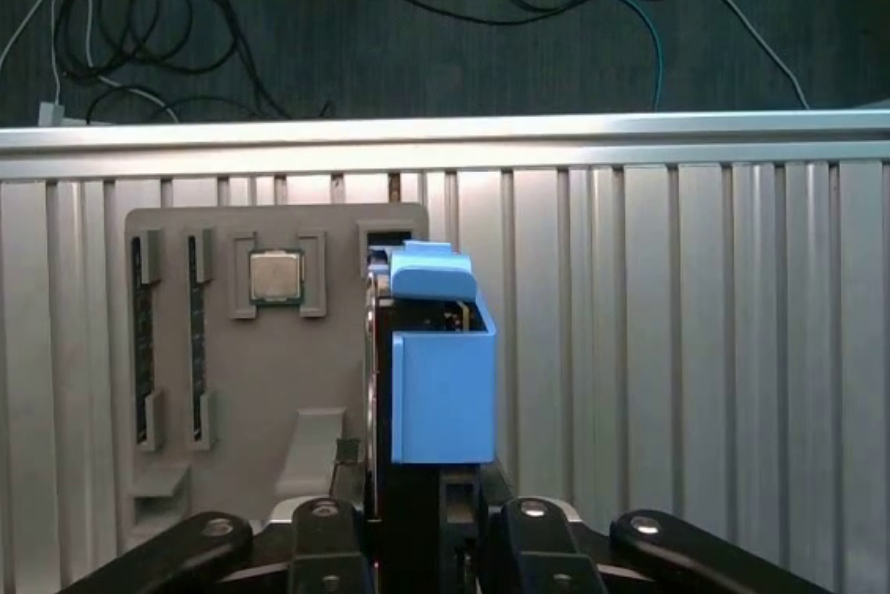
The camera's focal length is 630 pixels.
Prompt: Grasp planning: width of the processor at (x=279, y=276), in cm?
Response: 3.6

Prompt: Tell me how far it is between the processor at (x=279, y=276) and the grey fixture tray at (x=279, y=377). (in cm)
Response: 7.2

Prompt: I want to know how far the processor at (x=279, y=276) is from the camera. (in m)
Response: 0.416

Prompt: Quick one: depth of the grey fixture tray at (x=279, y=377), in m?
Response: 0.429

